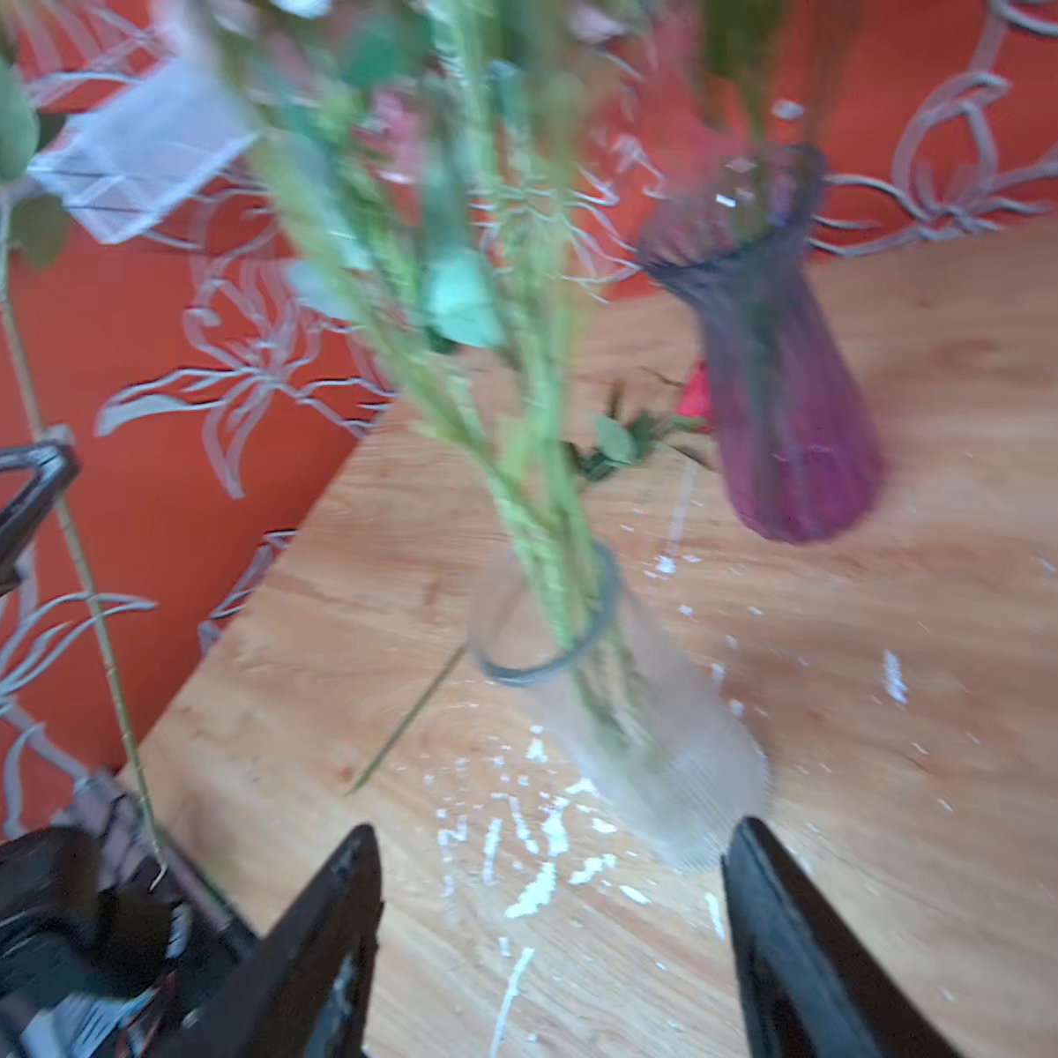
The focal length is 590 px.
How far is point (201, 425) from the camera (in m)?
0.768
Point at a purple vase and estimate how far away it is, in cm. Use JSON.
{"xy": [792, 424], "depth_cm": 35.9}
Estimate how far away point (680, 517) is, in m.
0.489
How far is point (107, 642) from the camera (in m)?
0.696
